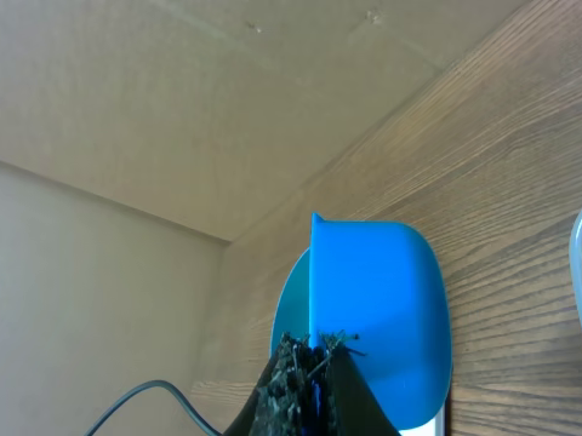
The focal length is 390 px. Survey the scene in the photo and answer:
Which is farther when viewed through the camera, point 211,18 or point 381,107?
point 381,107

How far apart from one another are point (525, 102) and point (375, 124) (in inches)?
10.25

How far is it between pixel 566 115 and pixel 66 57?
2.081ft

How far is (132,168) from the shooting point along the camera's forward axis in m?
0.831

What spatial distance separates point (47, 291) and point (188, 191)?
0.381 meters

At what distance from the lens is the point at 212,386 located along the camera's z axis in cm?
85.2

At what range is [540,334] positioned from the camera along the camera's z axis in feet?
0.883

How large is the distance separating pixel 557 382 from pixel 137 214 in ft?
3.208

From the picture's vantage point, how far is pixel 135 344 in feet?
3.112

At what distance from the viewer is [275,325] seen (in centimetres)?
43.8

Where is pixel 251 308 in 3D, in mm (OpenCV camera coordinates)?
(-77, 182, 804)

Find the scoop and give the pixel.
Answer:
(381,302)

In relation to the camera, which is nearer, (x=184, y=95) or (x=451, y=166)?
(x=451, y=166)

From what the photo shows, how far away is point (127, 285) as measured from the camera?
97.9 cm

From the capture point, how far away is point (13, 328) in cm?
86.2

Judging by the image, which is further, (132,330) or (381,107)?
(132,330)

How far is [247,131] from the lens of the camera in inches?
26.05

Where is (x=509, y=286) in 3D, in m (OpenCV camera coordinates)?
(0.177, 0.055, 0.303)
